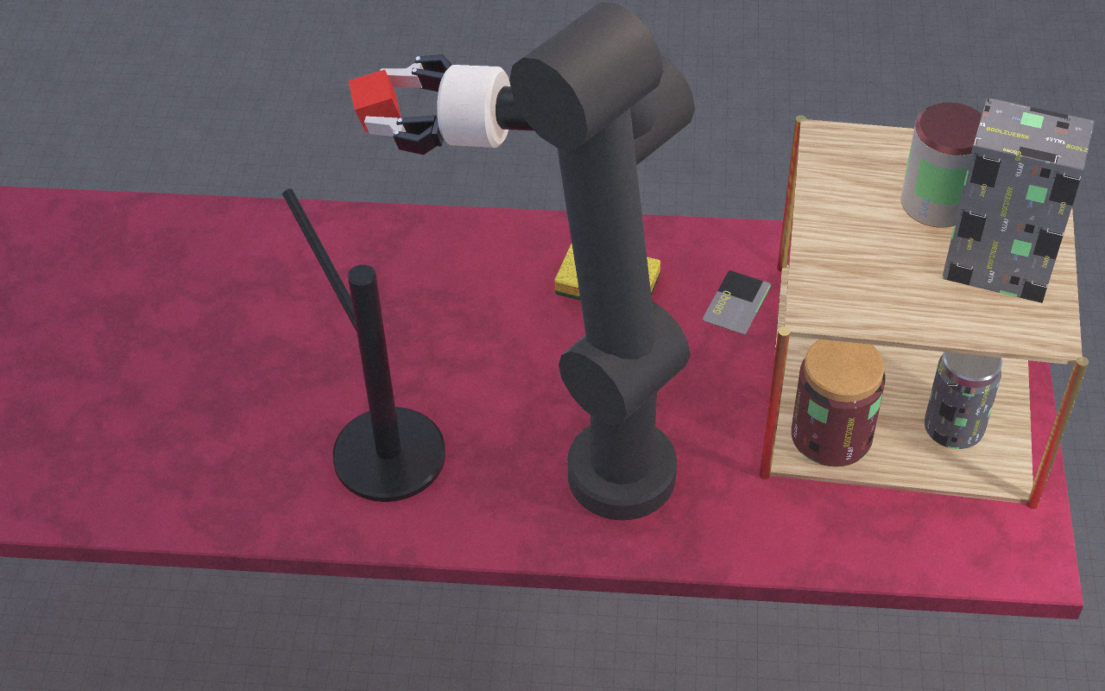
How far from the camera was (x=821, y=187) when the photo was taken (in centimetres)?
176.8

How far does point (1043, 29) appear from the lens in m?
3.33

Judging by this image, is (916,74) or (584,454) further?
(916,74)

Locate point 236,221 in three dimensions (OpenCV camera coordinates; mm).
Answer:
(-388, -152, 2084)

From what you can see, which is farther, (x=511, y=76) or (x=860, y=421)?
(x=860, y=421)

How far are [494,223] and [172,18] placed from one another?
157.8 cm

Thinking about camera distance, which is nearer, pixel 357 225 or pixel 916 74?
pixel 357 225

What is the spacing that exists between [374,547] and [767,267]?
58.8 centimetres

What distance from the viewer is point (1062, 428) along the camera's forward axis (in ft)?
5.53

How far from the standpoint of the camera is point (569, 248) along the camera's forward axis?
2014 millimetres

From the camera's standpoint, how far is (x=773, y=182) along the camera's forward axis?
121.07 inches

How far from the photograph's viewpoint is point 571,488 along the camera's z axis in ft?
5.92

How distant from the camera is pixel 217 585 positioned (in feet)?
8.36

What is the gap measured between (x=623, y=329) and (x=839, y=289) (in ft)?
0.76

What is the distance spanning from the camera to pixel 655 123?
5.304 feet

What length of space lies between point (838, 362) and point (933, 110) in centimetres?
27.2

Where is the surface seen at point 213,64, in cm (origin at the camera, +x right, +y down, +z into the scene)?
(-65.9, -54.7, 331.0)
